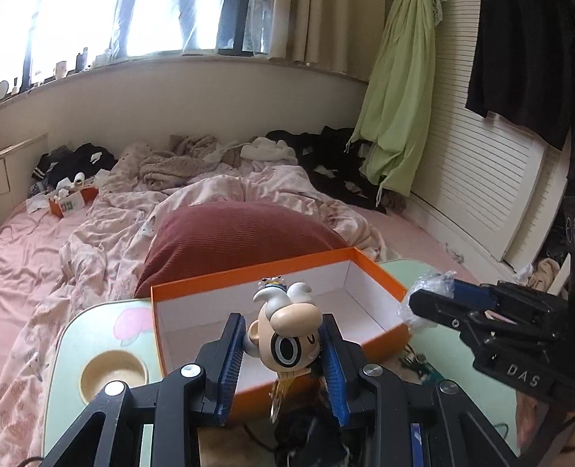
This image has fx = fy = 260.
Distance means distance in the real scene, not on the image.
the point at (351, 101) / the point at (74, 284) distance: 1516mm
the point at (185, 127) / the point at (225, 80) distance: 313mm
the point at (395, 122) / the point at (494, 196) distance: 486mm
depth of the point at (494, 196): 685mm
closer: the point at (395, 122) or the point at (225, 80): the point at (395, 122)
